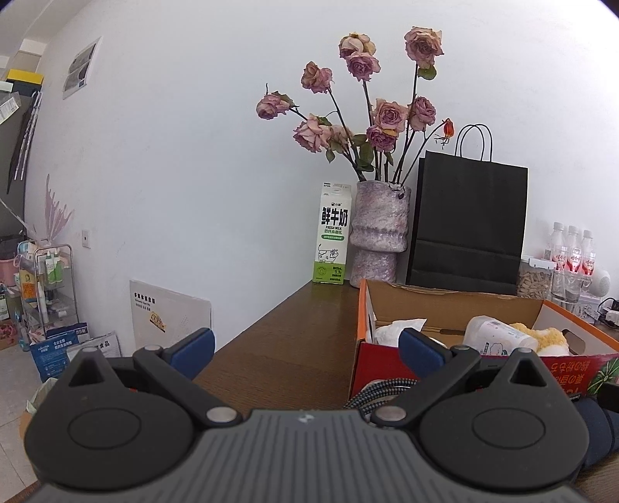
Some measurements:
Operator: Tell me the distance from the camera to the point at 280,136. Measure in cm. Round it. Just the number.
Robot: 76
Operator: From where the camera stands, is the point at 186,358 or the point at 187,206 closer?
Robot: point at 186,358
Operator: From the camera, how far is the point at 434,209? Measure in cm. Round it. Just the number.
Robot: 57
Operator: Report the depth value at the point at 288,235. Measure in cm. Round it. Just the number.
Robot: 79
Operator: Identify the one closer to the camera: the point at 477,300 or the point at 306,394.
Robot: point at 306,394
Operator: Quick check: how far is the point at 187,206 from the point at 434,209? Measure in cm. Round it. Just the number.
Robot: 74
